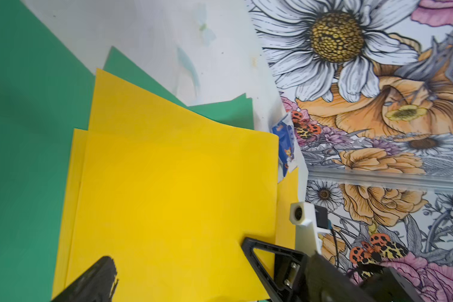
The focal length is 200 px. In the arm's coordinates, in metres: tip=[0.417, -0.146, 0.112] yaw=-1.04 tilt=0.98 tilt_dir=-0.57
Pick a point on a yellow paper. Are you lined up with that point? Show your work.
Yellow paper: at (175, 198)
Spot straight below the gripper: (106, 216)
Error right in the picture ≈ 0.070 m
Error up in the picture ≈ -0.002 m
Picture right, in the arm's axes = (cos(yaw), sin(yaw)) = (cos(-1.04), sin(-1.04)) = (0.506, -0.862)
Picture up, in the arm's axes = (-sin(yaw), cos(yaw)) = (0.862, 0.506)
Move = error right × picture right + error up × picture up = 0.070 × (0.506, -0.862) + (-0.002) × (0.862, 0.506) = (0.034, -0.061) m
New position = tip + move = (0.417, -0.146) + (0.034, -0.061) = (0.451, -0.207) m
Length of the move = √(0.034² + (-0.061)²) = 0.070 m
Lined up (within 0.02 m)? 0.070 ≥ 0.02, so no
